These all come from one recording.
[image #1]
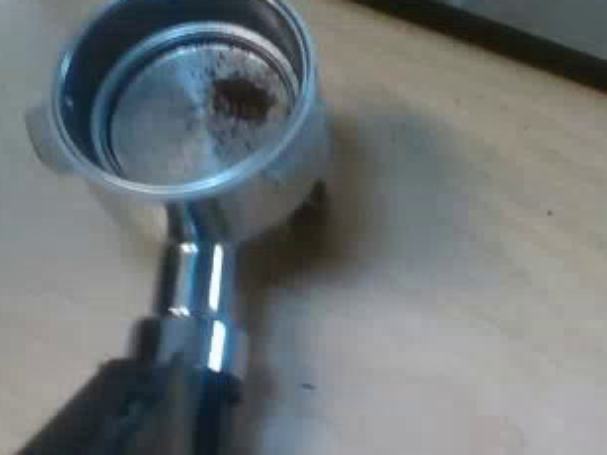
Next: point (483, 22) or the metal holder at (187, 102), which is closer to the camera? The metal holder at (187, 102).
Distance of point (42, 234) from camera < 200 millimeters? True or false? False.
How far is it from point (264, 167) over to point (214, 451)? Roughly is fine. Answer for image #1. 61 millimeters.
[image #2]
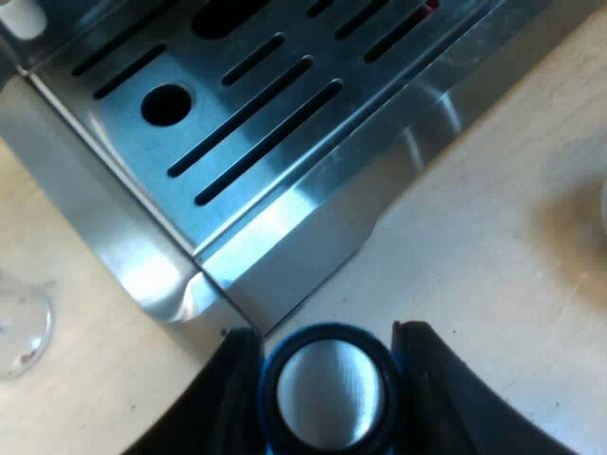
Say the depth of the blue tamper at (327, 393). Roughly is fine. 97 millimeters.
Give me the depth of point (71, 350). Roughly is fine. 238 millimeters.
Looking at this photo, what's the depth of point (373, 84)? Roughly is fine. 202 millimeters.
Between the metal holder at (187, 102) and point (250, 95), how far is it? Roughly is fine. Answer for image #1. 15 millimeters.
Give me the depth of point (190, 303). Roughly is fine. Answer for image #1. 270 millimeters.
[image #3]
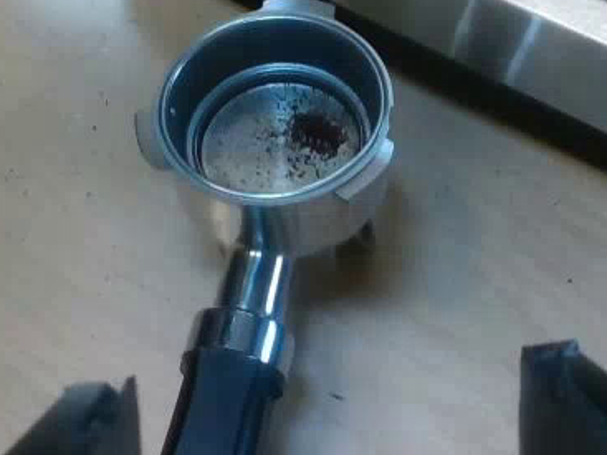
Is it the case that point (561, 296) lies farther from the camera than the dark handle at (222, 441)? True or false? True.
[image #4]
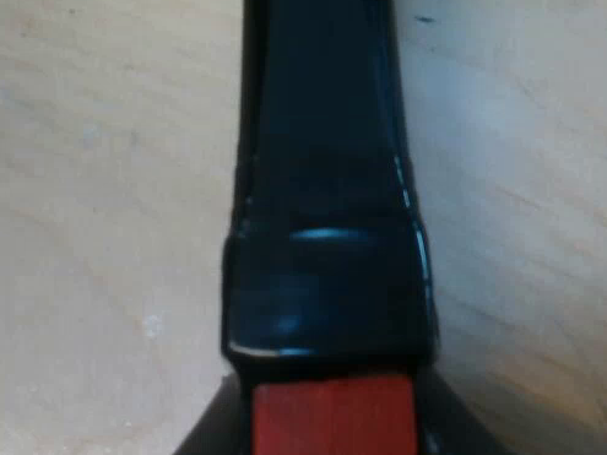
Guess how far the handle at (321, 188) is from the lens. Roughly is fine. 92 millimeters.
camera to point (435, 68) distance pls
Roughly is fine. 151 millimeters.
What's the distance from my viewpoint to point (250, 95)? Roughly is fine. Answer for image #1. 283 millimeters.
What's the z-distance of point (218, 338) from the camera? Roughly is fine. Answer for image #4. 137 millimeters.
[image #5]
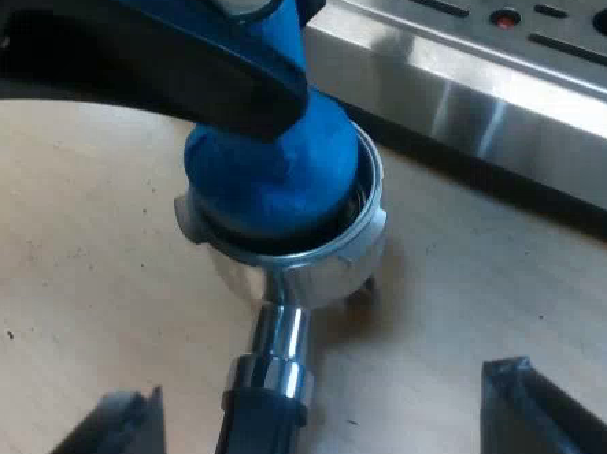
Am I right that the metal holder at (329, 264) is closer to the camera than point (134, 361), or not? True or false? True.
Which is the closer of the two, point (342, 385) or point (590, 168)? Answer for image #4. Point (342, 385).
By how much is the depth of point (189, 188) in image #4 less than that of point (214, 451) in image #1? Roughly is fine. 113 millimeters.
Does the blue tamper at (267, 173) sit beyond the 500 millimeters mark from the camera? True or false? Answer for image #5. False.
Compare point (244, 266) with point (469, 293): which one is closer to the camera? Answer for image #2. Point (244, 266).
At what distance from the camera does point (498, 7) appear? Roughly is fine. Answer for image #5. 309 millimeters.
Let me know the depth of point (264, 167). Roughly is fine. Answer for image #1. 252 millimeters.
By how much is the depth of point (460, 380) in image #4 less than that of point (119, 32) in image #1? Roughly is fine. 148 millimeters.
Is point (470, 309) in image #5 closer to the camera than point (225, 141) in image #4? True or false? False.
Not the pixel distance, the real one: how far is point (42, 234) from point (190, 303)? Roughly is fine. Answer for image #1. 72 millimeters.
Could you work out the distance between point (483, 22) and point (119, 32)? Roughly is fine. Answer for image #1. 114 millimeters.
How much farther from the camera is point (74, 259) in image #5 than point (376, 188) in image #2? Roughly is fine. 120 millimeters.
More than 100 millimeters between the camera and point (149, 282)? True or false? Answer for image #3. True.
